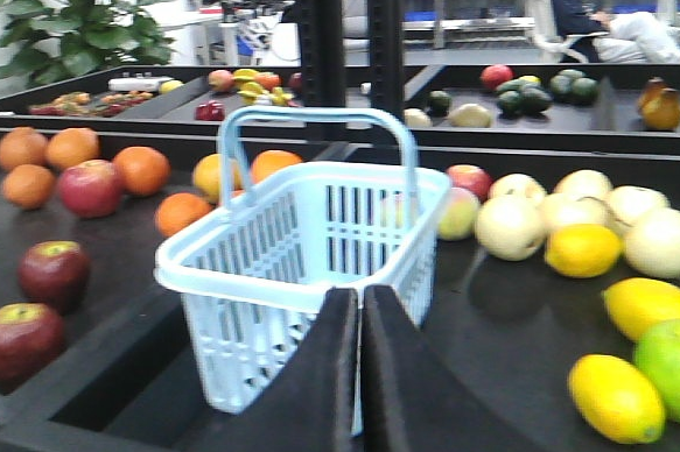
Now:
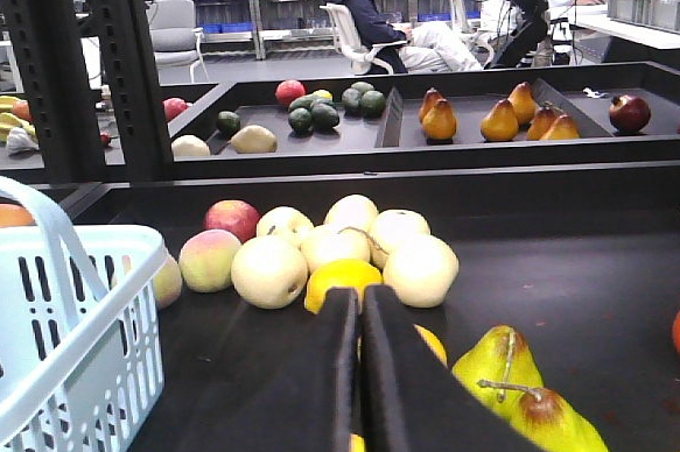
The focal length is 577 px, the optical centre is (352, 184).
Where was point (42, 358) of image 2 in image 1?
[330, 268]
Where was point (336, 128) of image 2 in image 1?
[545, 113]
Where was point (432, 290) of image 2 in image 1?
[675, 262]
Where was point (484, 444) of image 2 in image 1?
on the gripper
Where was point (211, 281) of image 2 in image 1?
[454, 230]
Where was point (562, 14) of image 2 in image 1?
out of view
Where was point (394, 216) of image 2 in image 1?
[633, 191]
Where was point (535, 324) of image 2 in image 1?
out of view
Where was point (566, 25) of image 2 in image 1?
out of view
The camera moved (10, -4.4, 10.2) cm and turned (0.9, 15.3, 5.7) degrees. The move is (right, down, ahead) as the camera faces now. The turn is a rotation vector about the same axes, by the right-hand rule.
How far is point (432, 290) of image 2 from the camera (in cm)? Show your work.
Same point in image 1: (675, 262)
Lens distortion: small
With the camera's turn undone = (675, 262) rotated by (-0.9, -15.3, -5.7) degrees = (501, 241)
Shift in x = 501 − 432 = 69 px
Pixels from centre = 501 − 352 = 149 px
Depth = (focal length × move right − pixels from centre × move ahead) / shift = (577 × 10 − 149 × 10.2) / 69 = (5770 − 1519.8) / 69 = 4250.2 / 69 = 61.6 cm
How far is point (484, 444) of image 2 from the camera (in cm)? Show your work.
Same point in image 1: it moves with the camera, so can't triangulate
Depth by eye ≈ 6.6 cm
